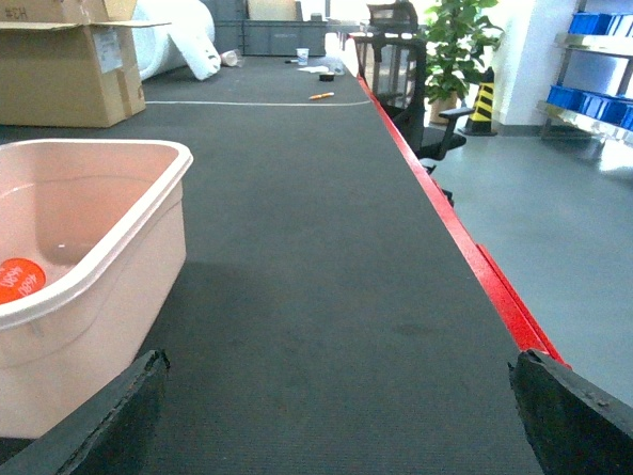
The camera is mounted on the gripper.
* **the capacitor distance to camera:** 42.7 cm
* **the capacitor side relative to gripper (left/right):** left
